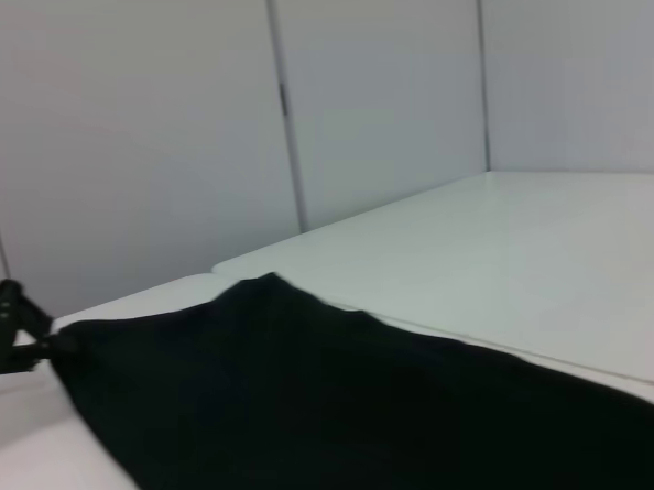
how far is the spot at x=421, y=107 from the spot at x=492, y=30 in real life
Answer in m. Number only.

0.172

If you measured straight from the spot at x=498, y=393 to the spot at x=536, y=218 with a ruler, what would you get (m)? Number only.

0.463

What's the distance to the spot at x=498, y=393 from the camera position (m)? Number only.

0.414

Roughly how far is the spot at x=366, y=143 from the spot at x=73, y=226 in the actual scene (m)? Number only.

0.433

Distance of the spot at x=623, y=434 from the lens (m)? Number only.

0.359

